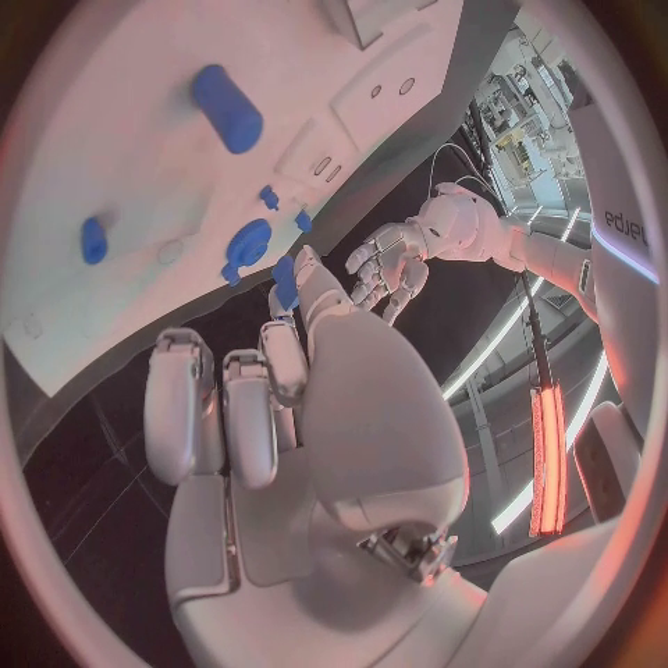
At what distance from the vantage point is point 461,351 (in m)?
1.189

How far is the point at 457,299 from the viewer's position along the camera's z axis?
3.634ft

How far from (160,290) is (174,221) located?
79 mm

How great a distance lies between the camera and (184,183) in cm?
7.9

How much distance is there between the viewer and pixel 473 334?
1168mm

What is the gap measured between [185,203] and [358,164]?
10.10 inches

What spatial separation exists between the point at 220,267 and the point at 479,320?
5.215 ft

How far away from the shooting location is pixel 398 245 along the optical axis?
24.9 cm

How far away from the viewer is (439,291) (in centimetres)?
109.2

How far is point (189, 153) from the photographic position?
68 millimetres

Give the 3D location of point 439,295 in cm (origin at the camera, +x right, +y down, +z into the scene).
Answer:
(73.0, -20.0, 109.9)

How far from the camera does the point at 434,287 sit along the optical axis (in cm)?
108.5

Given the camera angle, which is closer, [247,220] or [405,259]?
[247,220]

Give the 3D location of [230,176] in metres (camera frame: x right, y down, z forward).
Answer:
(-0.072, -0.093, 0.109)

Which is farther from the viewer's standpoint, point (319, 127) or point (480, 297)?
point (480, 297)

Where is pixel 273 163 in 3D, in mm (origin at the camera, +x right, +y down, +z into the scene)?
(-48, -120, 135)

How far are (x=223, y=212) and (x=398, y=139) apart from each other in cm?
30.7

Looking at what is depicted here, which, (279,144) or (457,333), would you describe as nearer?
(279,144)

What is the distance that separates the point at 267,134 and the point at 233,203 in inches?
2.34

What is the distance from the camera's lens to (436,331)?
1154 mm

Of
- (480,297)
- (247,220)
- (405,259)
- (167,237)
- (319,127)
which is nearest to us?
(167,237)

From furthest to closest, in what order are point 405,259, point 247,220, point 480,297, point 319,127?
point 480,297 > point 405,259 > point 247,220 > point 319,127

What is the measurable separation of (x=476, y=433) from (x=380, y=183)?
291.1 centimetres
